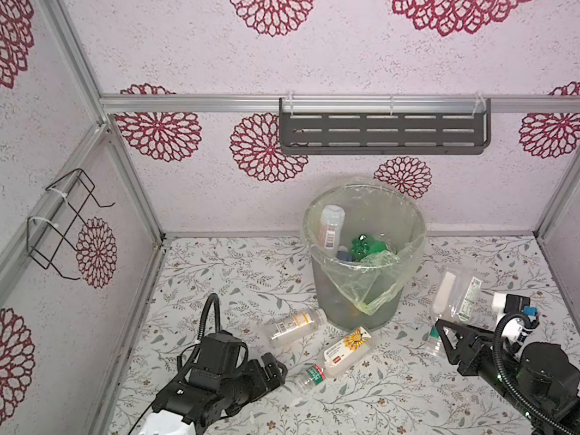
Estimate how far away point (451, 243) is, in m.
1.227
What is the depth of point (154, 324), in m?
1.034
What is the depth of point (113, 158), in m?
1.035
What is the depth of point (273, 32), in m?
0.845
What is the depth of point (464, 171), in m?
1.125
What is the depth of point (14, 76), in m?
0.719
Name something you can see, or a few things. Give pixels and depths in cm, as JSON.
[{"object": "green soda bottle yellow cap", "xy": [362, 245], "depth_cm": 88.9}, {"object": "white bottle red cap", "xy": [331, 222], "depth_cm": 91.7}, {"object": "grey mesh waste bin", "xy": [364, 240], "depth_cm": 89.7}, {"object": "translucent green bin liner", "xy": [366, 236], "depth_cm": 90.0}]
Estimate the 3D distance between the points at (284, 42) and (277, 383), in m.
0.698
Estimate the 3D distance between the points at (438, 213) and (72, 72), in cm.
98.5
